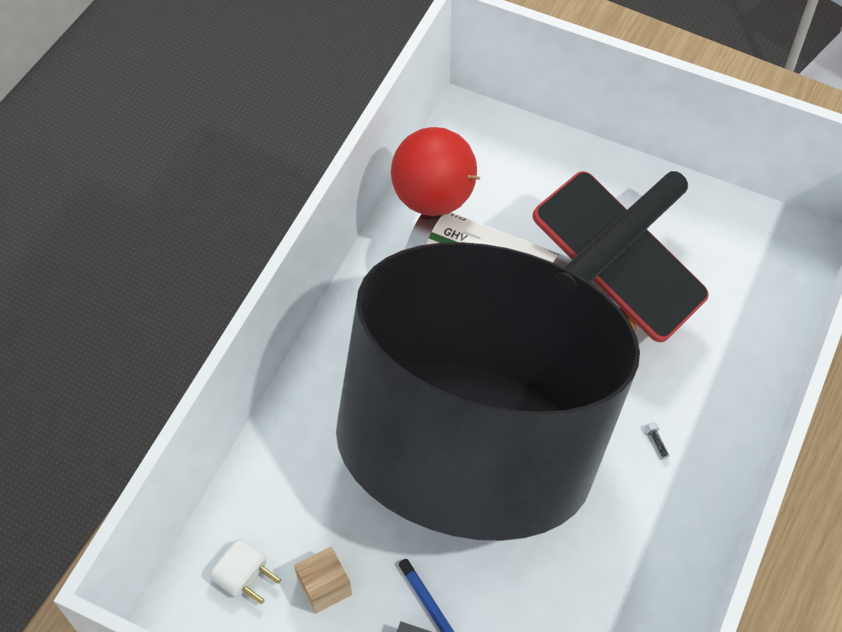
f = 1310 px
How far does the camera sit from the block @ column 323, row 579? I need it in centimeters. Roughly is fine. Tell me briefly.
About 93 cm from the camera.
How far off is the phone @ column 635, row 270 from whoever took this picture? I need it in centimeters. Roughly is fine. Tell me briefly.
Around 103 cm.
How far is the phone @ column 635, row 270 from the plug @ column 241, row 569? I need it in centimeters. Roughly is fine. Tell me briefly.
About 38 cm.
If you stretched a string from the block @ column 323, row 579 straight to the bolt @ column 657, row 438, how long would it be? I need it in centimeters. Roughly is fine. Tell me briefly.
Roughly 28 cm.
Please report the distance between the lens and the plug @ column 241, row 569. I need it in centimeters. Roughly is fine. Answer in a sentence.
I'd say 95 cm.
